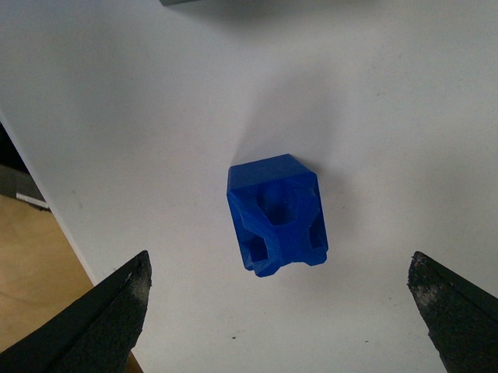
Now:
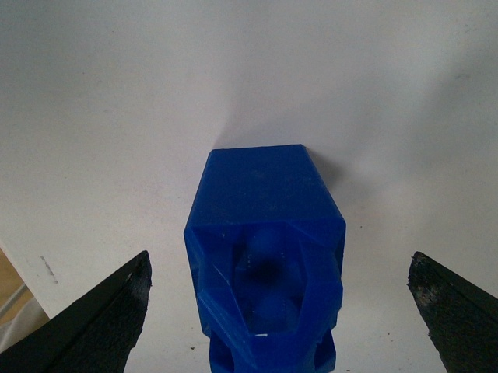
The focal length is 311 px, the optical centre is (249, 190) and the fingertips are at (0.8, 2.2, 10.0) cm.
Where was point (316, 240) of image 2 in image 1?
[300, 186]
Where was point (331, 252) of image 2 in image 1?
[311, 188]
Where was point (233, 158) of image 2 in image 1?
[245, 167]
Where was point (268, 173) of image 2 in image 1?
[268, 167]
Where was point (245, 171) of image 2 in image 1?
[254, 169]
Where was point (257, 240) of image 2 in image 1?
[268, 193]
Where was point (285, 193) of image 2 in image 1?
[281, 171]
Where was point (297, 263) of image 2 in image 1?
[293, 199]
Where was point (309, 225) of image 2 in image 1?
[295, 179]
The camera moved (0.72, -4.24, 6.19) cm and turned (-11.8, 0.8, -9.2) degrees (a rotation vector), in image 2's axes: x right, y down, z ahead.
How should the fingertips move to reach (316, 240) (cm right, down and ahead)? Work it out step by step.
In image 1: (300, 186)
Lens distortion: small
Without the rotation = (300, 186) rotated by (11.8, -0.8, 9.2) degrees = (302, 129)
Parallax in y = 129 - 240 = -111 px
Pixels from centre = 129 - 190 = -61 px
Depth = (focal length * move down - pixels from centre * move ahead) / parallax = (311 * (-4.24) - (-61) * 6.19) / (-111) = (-1318.64 - (-377.59)) / (-111) = -941.05 / (-111) = 8.5 cm
Right of the camera = (x - centre x) * depth / focal length = (316 - 249) * 8.5 / 311 = 1.8 cm
Down from the camera = (y - centre y) * depth / focal length = (240 - 190) * 8.5 / 311 = 1.4 cm
Offset = (right, down, depth) - fingertips = (1.8, 1.4, 8.5) - (0.8, 2.2, 10.0) = (1.0, -0.8, -1.5) cm
Between the fingers? maybe
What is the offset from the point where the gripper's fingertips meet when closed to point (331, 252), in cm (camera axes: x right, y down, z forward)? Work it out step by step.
In image 1: (311, 188)
Lens distortion: small
Without the rotation = (311, 188) rotated by (11.8, -0.8, 9.2) degrees = (312, 133)
Parallax in y = 133 - 252 = -119 px
Pixels from centre = 133 - 190 = -57 px
Depth = (focal length * move down - pixels from centre * move ahead) / parallax = (311 * (-4.24) - (-57) * 6.19) / (-119) = (-1318.64 - (-352.83)) / (-119) = -965.81 / (-119) = 8.1 cm
Right of the camera = (x - centre x) * depth / focal length = (331 - 249) * 8.1 / 311 = 2.1 cm
Down from the camera = (y - centre y) * depth / focal length = (252 - 190) * 8.1 / 311 = 1.6 cm
Offset = (right, down, depth) - fingertips = (2.1, 1.6, 8.1) - (0.8, 2.2, 10.0) = (1.3, -0.6, -1.9) cm
Between the fingers? maybe
